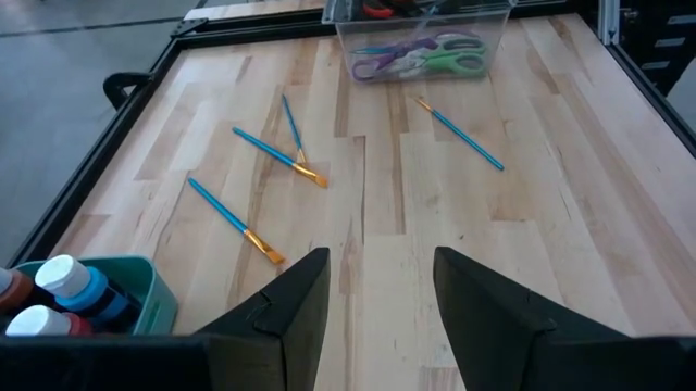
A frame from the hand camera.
hand lateral shift for the paintbrush at x=276, y=259 (inches; count right as positive): -3.4
fingertips to the blue handle at x=235, y=222 along approach axis (inches): 10.4
axial distance tip to the paintbrush at x=276, y=259 (inches): 8.7
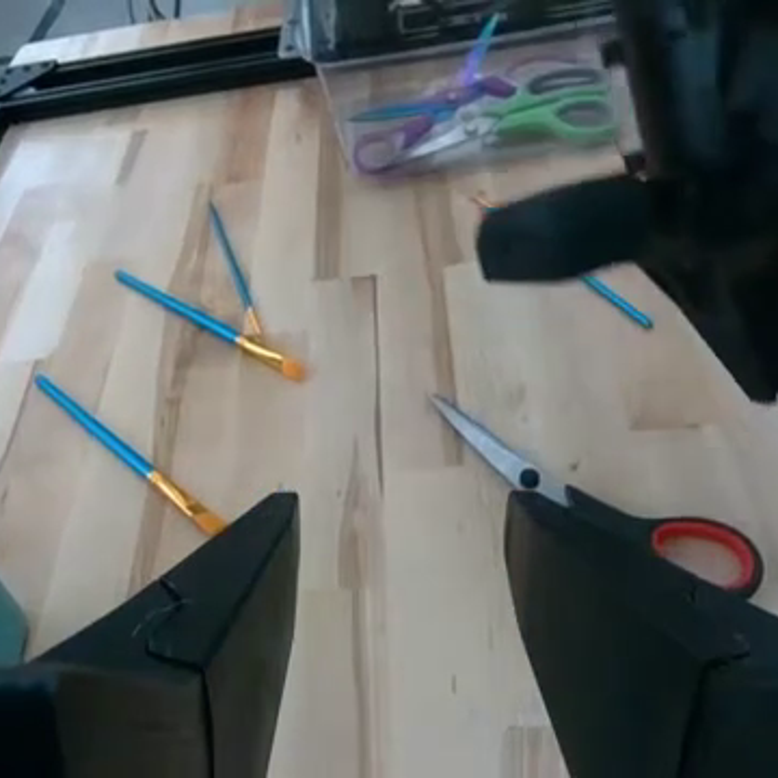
hand lateral shift for the blue handle at x=48, y=387 (inches; use signs: + is right): -7.9
fingertips to the blue handle at x=48, y=387 along approach axis (inches): 12.9
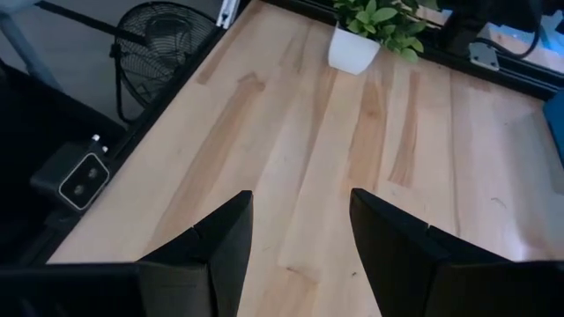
hand lateral shift for the white plant pot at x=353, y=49 (inches; positive means right): 3.6
fingertips to the white plant pot along approach axis (inches): 13.4
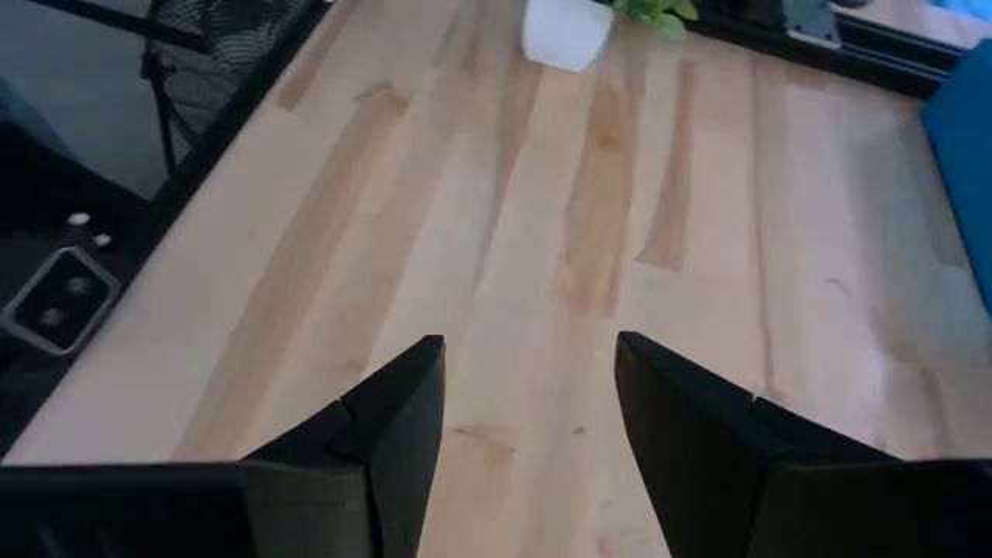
hand lateral shift for the white plant pot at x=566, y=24 (inches; count right as positive): 1.7
fingertips to the white plant pot along approach axis (inches): 13.1
